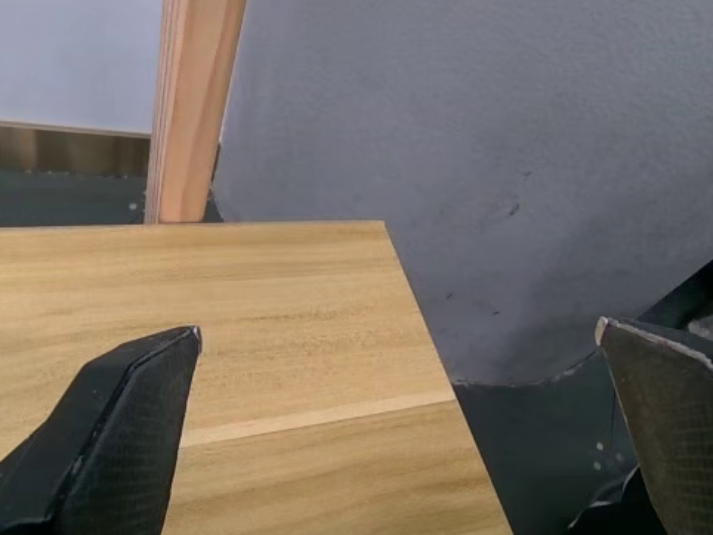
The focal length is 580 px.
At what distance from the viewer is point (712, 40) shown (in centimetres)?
50.4

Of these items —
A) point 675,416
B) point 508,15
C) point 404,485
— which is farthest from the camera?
point 508,15

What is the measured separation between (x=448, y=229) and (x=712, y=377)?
0.598 meters

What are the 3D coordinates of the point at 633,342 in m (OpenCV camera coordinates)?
(0.046, 0.013, 0.096)

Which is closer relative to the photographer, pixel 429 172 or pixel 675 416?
pixel 675 416

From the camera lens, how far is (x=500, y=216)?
0.665 m

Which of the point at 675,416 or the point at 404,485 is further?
the point at 404,485

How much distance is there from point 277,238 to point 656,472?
0.698 feet

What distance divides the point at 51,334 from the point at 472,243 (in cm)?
54.7

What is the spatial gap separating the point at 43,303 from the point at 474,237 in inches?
21.16

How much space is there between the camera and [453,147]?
1.886 feet

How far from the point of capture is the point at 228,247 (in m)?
0.267

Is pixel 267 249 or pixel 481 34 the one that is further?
pixel 481 34

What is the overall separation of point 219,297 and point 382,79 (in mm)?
322

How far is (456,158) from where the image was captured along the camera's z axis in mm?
587

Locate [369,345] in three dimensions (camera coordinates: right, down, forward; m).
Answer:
(0.006, 0.034, 0.254)

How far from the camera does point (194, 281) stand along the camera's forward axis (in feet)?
0.825

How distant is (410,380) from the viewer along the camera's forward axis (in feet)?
0.817

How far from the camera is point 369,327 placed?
0.261 m

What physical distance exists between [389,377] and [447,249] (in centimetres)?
46.4

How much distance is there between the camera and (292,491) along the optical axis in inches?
8.02

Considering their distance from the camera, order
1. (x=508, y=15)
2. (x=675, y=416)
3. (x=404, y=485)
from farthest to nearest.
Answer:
(x=508, y=15), (x=404, y=485), (x=675, y=416)

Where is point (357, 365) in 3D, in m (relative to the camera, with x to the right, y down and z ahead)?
(0.000, 0.042, 0.246)
